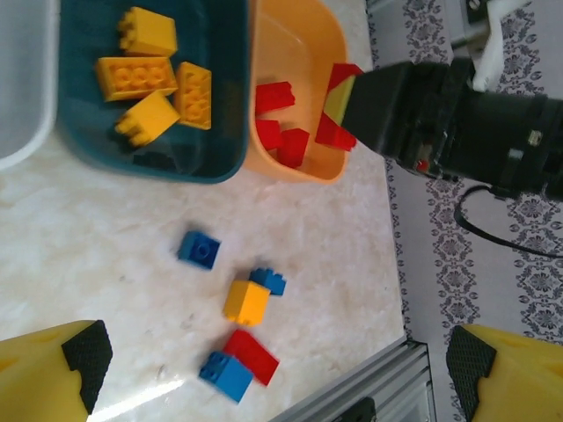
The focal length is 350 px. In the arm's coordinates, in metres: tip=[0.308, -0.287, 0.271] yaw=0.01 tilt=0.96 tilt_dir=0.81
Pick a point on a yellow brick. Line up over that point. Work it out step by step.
Yellow brick: at (247, 301)
Spot straight below the gripper: (50, 295)
Offset right in the picture ≈ 0.173 m
Offset up in the picture ≈ -0.009 m
Picture right, in the arm's axes = (cos(yaw), sin(yaw)) = (cos(0.01), sin(0.01)) = (1.000, 0.010)
Picture up, in the arm's axes = (-sin(yaw), cos(yaw)) = (-0.010, 1.000)
Move = offset right × picture right + offset up × picture up = 0.173 × (1.000, 0.010) + (-0.009) × (-0.010, 1.000) = (0.173, -0.007) m
Target = tip + move = (0.308, -0.287) + (0.173, -0.007) = (0.481, -0.294) m
Distance to move = √(0.173² + (-0.007)²) = 0.173 m
Lined up already (within 0.02 m)? 0.173 ≥ 0.02, so no
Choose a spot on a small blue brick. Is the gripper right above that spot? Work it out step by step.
Small blue brick: at (198, 251)
Spot straight below the gripper: (50, 295)
Offset right in the picture ≈ 0.117 m
Offset up in the picture ≈ 0.041 m
Picture right, in the arm's axes = (cos(yaw), sin(yaw)) = (cos(0.01), sin(0.01)) = (1.000, 0.010)
Picture up, in the arm's axes = (-sin(yaw), cos(yaw)) = (-0.010, 1.000)
Move = offset right × picture right + offset up × picture up = 0.117 × (1.000, 0.010) + 0.041 × (-0.010, 1.000) = (0.117, 0.042) m
Target = tip + move = (0.308, -0.287) + (0.117, 0.042) = (0.425, -0.245) m
Distance to move = √(0.117² + 0.042²) = 0.124 m
Lined up (within 0.02 m)? 0.124 ≥ 0.02, so no
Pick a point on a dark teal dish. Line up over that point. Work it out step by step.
Dark teal dish: at (212, 26)
Spot straight below the gripper: (50, 295)
Offset right in the picture ≈ 0.122 m
Offset up in the picture ≈ 0.295 m
Picture right, in the arm's axes = (cos(yaw), sin(yaw)) = (cos(0.01), sin(0.01)) = (1.000, 0.010)
Picture up, in the arm's axes = (-sin(yaw), cos(yaw)) = (-0.010, 1.000)
Move = offset right × picture right + offset up × picture up = 0.122 × (1.000, 0.010) + 0.295 × (-0.010, 1.000) = (0.119, 0.296) m
Target = tip + move = (0.308, -0.287) + (0.119, 0.296) = (0.427, 0.009) m
Distance to move = √(0.119² + 0.296²) = 0.319 m
Lined up already (within 0.02 m)? 0.319 ≥ 0.02, so no
